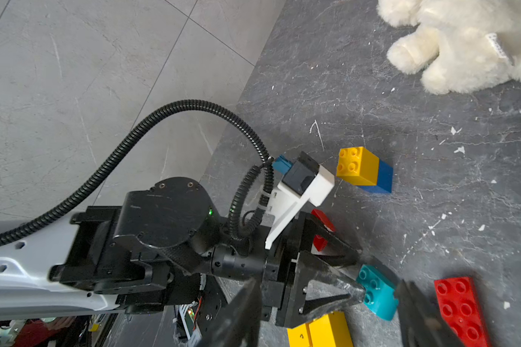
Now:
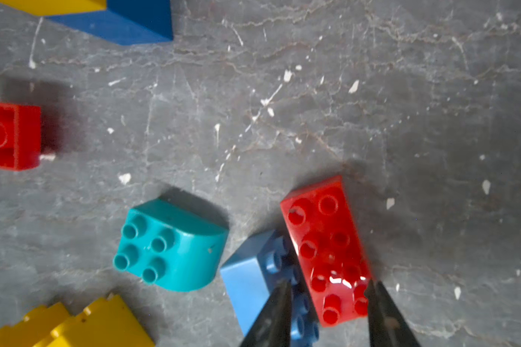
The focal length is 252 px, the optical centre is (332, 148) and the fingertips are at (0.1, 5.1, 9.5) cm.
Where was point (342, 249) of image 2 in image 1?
[467, 316]
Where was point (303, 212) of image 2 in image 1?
[445, 287]
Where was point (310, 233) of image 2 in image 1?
[449, 301]
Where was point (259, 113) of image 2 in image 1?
[426, 232]
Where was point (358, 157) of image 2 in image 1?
[484, 269]
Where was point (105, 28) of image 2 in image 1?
[368, 188]
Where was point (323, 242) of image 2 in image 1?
[455, 308]
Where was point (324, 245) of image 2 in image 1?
[456, 310]
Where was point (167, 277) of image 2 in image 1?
[373, 303]
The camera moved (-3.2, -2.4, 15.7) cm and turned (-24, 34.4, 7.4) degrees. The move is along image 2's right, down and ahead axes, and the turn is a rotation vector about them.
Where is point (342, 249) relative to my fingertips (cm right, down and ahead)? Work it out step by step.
Same point in image 1: (467, 316)
Lens distortion: small, but non-square pixels can throw off triangulation
Depth by eye ≈ 12.1 cm
Right of the camera ≈ 0.5 cm
Down from the camera ≈ 4.5 cm
Offset = (right, down, depth) - fingertips = (0.5, 4.5, 12.1) - (0.1, 5.1, 9.5) = (0.4, -0.6, 2.6) cm
Is that point where the fingertips would close? no
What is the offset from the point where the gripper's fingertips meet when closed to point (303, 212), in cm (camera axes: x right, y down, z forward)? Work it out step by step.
Same point in image 1: (445, 287)
Lens distortion: small, but non-square pixels can throw off triangulation
Depth by eye ≈ 12.0 cm
Right of the camera ≈ -1.4 cm
Down from the camera ≈ 2.8 cm
Offset = (right, down, depth) - fingertips = (-1.4, 2.8, 12.0) - (0.1, 5.1, 9.5) = (-1.5, -2.3, 2.5) cm
Is that point where the fingertips would close? no
